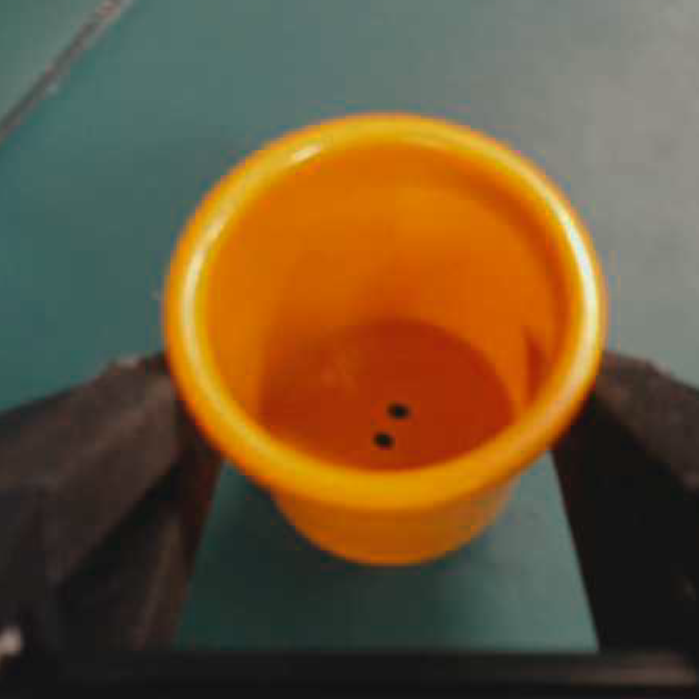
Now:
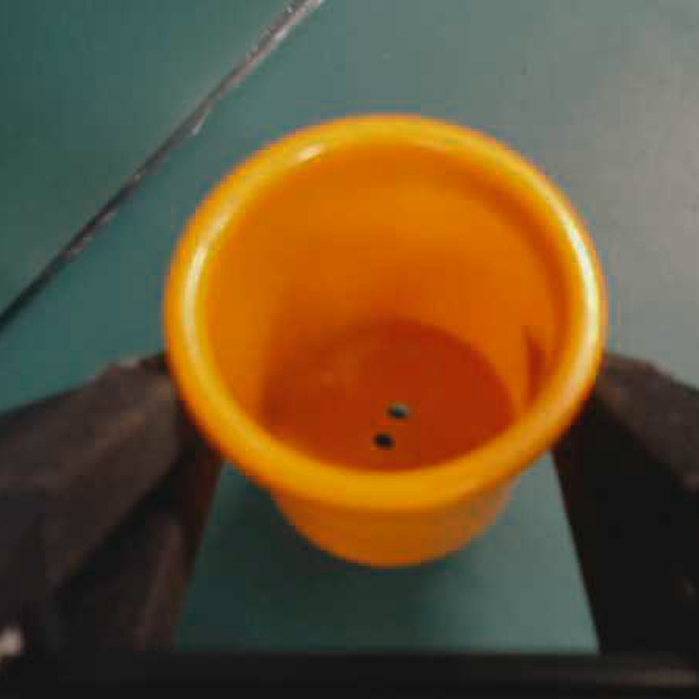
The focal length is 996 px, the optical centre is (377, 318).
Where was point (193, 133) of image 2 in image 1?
[51, 93]
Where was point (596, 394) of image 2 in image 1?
on the gripper
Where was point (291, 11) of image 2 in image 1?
out of view
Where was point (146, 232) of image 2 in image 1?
[5, 192]
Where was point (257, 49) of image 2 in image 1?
[115, 6]
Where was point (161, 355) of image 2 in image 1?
on the gripper
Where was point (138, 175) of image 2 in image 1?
out of view
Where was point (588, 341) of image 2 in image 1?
moved
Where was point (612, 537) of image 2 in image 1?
on the gripper
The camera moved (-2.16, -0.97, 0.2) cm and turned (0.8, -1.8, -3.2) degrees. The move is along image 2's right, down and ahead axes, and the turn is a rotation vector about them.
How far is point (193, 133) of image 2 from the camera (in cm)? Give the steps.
In image 1: (51, 93)
Lens distortion: small
With the camera's turn undone = (51, 93) rotated by (-0.8, 1.8, 3.2) degrees = (99, 93)
Parallax in x = 99 − 193 = -94 px
Pixels from centre = 99 − 377 = -278 px
Depth = (focal length × move right − pixels from centre × move ahead) ÷ parallax = (996 × (-2.16) − (-278) × 0.2) ÷ (-94) = (-2151.36 − (-55.6)) ÷ (-94) = -2095.76 ÷ (-94) = 22.3 cm
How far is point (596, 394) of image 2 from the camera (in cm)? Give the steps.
In image 1: it moves with the camera, so can't triangulate
Depth by eye ≈ 13.1 cm
